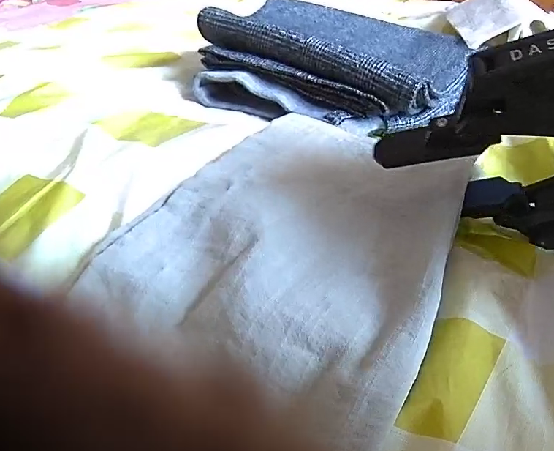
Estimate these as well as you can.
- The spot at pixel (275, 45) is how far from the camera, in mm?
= 373
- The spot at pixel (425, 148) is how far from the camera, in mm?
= 228
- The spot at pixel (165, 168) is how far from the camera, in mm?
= 302
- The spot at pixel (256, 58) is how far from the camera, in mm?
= 384
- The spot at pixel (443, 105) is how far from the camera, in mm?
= 386
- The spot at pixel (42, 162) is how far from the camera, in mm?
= 310
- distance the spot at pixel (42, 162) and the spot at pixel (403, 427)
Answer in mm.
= 260
